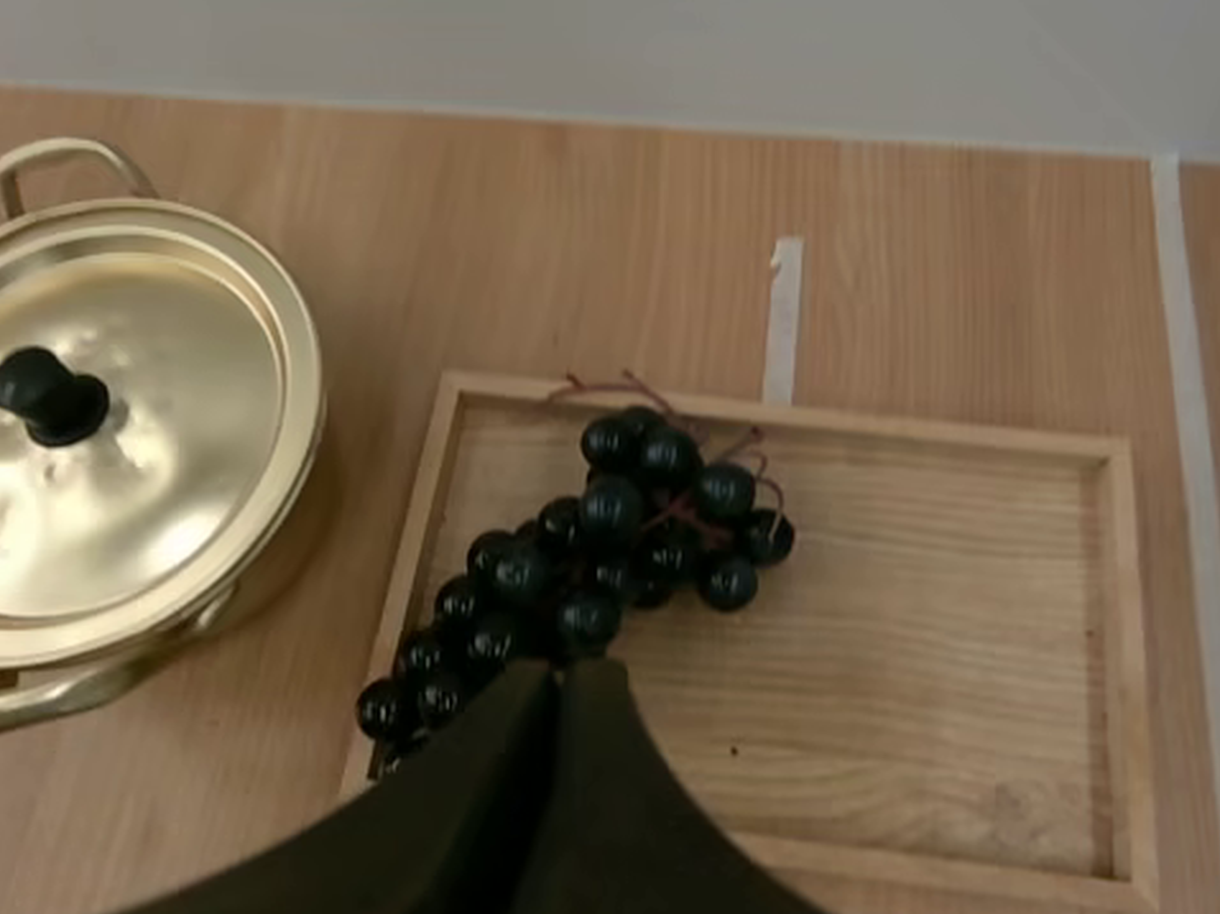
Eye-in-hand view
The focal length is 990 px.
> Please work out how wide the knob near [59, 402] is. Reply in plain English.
Probably around 21 mm.
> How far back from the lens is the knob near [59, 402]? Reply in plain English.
Its depth is about 310 mm.
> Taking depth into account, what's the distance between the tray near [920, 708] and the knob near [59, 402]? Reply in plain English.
Looks like 300 mm.
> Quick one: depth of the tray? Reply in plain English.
About 343 mm from the camera.
